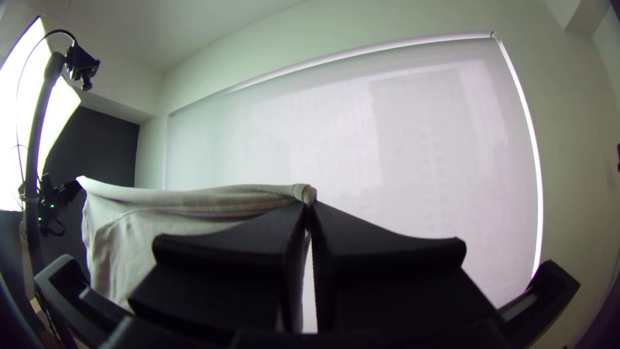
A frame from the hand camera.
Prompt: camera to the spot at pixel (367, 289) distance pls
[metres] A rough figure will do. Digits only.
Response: 0.04

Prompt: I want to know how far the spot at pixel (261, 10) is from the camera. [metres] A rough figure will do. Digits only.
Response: 0.86

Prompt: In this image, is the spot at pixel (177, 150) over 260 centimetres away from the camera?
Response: no

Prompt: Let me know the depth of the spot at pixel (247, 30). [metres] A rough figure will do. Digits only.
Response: 0.94

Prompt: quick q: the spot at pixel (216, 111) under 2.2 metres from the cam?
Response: yes

